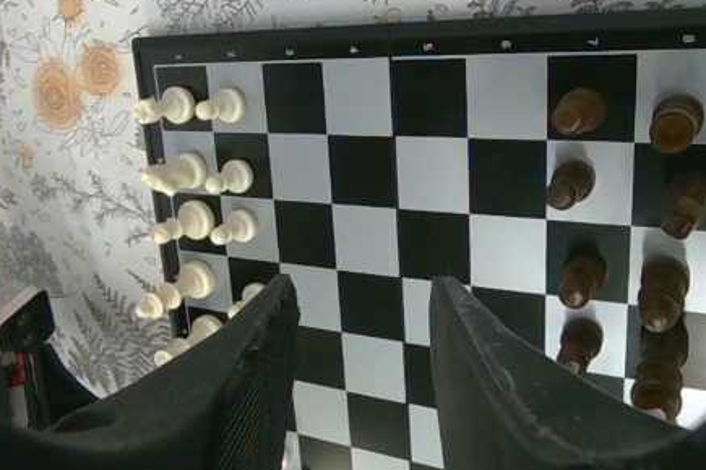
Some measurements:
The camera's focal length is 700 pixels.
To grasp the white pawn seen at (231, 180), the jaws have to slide left.
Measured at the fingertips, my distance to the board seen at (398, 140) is 15.3 cm.
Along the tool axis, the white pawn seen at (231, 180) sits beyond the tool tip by 13.7 cm.
